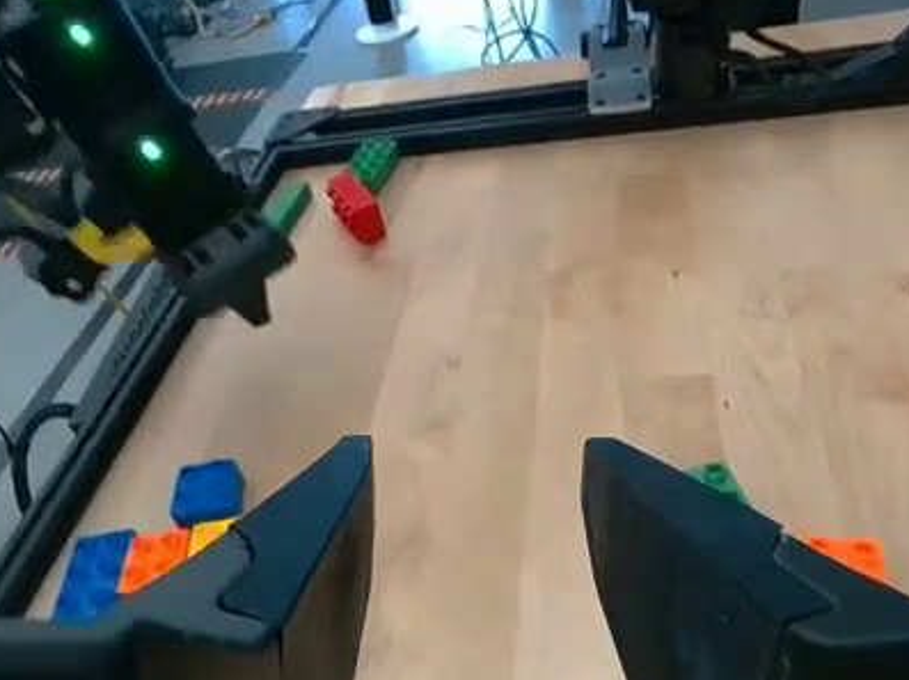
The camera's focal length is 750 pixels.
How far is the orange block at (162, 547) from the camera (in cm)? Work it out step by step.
Real size ≈ 3.7 cm
Edges: (121, 573), (189, 531)
Apparent size = √((189 − 121)² + (573 − 531)²) = 80 px
Depth = focal length × real size / apparent size = 750 × 3.7 / 80 = 34.7 cm
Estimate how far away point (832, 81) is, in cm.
55.4
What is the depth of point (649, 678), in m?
0.085
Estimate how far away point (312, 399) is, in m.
0.453
